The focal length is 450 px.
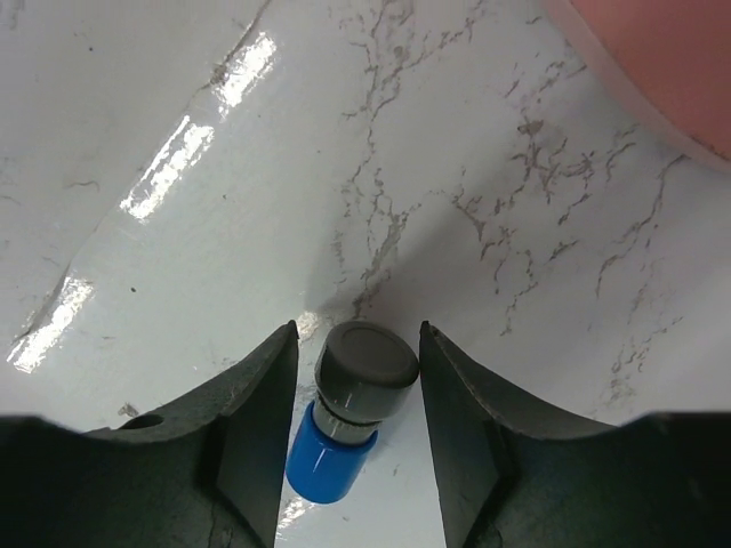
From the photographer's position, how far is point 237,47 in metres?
0.14

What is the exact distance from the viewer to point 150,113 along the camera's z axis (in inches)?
5.72

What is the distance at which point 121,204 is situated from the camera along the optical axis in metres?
0.16

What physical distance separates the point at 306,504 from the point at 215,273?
113mm

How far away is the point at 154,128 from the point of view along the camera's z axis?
0.15m

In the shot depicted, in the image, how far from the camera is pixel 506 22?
0.12 metres

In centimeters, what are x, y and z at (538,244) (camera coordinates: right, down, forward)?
(5.7, -1.0, 14.5)

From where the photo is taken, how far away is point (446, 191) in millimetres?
142

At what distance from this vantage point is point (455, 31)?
12.6 centimetres

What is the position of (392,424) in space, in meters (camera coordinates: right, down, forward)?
(0.012, 0.059, 0.177)

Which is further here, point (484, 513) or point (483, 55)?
point (483, 55)

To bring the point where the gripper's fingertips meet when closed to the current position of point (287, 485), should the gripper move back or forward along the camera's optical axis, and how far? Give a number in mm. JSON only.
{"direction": "forward", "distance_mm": 47}

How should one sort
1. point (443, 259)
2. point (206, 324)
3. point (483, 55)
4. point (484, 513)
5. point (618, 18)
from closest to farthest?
point (484, 513)
point (618, 18)
point (483, 55)
point (443, 259)
point (206, 324)

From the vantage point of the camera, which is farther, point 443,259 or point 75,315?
point 75,315

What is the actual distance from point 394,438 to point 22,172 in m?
0.17

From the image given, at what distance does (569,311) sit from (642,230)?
34 millimetres

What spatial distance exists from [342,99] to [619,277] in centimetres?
10.6

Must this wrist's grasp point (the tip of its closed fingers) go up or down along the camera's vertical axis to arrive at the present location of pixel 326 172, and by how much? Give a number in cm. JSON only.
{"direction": "up", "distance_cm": 5.4}

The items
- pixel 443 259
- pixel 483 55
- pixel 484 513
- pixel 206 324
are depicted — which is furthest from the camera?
pixel 206 324

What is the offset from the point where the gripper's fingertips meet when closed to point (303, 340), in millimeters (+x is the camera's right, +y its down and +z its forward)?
(-21, 4, 20)

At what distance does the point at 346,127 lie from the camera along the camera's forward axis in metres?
0.14

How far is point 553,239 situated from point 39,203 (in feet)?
0.60

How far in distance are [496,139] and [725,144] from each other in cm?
5.6

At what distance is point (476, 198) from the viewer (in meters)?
0.14

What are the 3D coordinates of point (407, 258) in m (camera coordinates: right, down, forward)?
(0.015, -0.006, 0.152)

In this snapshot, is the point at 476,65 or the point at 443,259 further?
the point at 443,259

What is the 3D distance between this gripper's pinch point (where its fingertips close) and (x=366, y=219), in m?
0.04
